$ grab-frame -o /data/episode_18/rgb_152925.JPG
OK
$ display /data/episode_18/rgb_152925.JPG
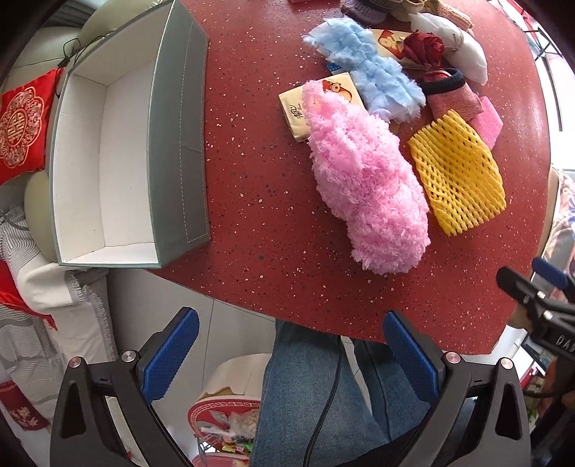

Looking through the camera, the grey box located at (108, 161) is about 0.255 meters away.
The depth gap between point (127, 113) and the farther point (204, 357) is 0.913 meters.
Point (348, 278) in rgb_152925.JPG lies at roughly 0.264 meters from the camera.
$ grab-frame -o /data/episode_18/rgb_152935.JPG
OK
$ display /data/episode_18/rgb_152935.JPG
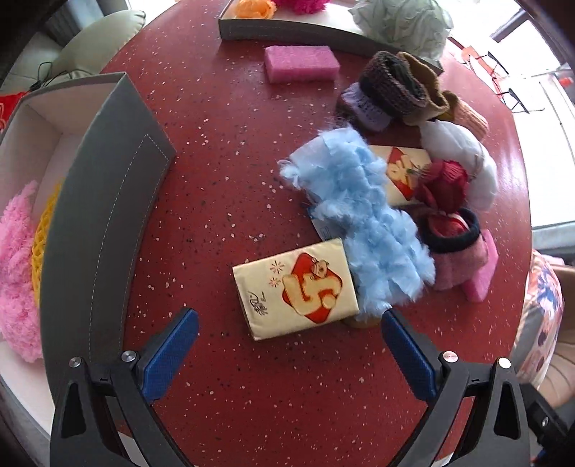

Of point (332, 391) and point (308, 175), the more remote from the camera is point (332, 391).
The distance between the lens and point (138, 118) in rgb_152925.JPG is 0.236 meters.
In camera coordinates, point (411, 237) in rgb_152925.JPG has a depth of 0.175 meters.
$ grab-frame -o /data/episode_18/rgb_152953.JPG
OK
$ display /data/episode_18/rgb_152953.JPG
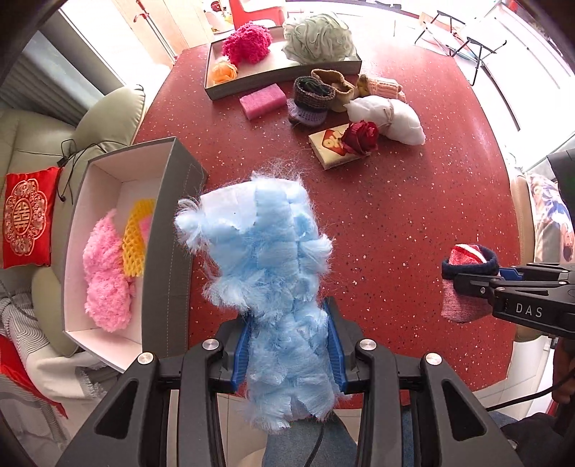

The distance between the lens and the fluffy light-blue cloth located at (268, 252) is 0.088 meters.
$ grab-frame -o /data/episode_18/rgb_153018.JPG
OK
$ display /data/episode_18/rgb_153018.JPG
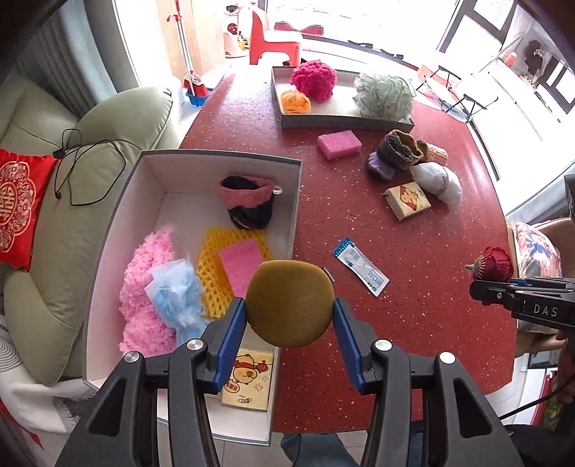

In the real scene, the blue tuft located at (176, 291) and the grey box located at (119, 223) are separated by 0.123 meters, point to point.
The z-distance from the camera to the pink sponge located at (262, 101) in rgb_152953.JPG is 0.296 meters.
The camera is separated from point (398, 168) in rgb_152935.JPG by 0.184 meters.
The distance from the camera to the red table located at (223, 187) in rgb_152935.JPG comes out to 0.197 meters.
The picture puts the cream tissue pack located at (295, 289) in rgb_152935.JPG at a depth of 0.152 meters.
